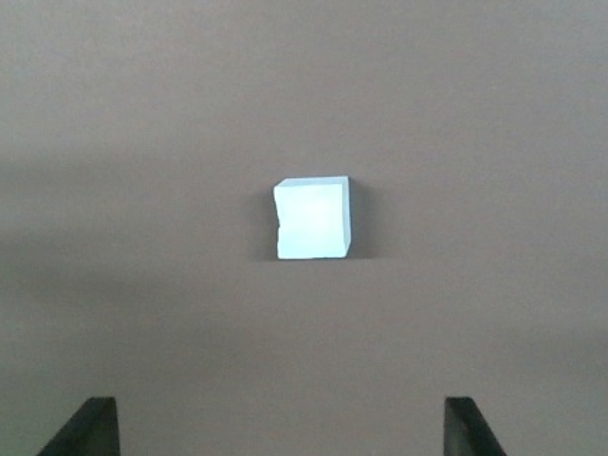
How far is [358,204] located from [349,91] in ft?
0.34

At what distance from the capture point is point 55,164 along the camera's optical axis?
0.55 meters

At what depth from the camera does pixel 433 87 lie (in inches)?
19.25

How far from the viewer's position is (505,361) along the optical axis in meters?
0.54

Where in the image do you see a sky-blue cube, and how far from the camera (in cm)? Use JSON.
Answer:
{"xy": [315, 219], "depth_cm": 46.9}

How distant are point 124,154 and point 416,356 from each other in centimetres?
34.6

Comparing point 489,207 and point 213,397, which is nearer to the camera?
point 489,207

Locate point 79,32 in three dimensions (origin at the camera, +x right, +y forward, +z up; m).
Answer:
(-0.210, 0.516, 0.183)

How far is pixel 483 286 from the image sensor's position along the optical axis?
20.63 inches

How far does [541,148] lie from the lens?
1.605ft

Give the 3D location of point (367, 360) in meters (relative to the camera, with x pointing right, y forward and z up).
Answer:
(0.063, 0.555, -0.132)

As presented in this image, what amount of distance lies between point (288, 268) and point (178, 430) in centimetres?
22.2

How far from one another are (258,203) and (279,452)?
0.878ft

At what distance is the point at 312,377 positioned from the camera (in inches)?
22.30

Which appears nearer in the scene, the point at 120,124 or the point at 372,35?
the point at 372,35

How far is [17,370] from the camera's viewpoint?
0.61 meters

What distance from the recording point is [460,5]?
0.47 metres

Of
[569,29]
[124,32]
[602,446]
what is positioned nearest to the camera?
[569,29]
